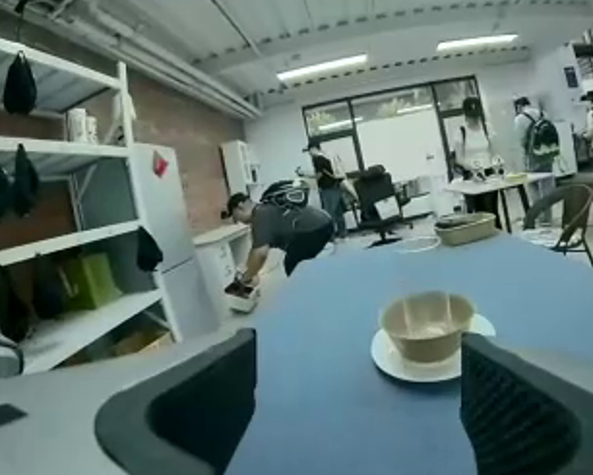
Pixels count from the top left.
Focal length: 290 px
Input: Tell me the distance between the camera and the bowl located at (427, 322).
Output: About 0.34 m.
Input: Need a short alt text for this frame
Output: Gripper over a blue table in a busy workshop
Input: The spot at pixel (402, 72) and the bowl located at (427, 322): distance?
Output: About 5.10 m.
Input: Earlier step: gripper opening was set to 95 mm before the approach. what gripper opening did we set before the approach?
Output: It was set to 95 mm.
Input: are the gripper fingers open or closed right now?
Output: They're open, with a wide gap between them.
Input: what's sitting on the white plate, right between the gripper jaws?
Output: It's a tan bowl.
